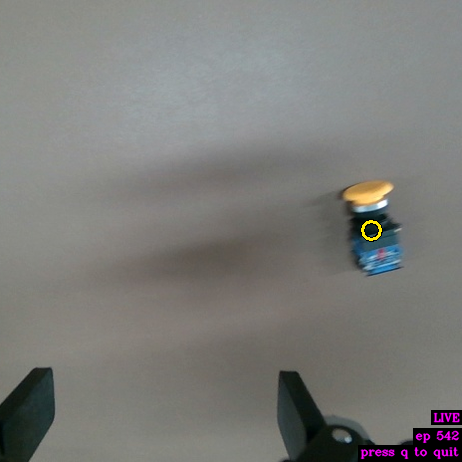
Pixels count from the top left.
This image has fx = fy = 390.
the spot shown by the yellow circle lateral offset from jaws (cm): 16.9 right
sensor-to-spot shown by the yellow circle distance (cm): 33.9
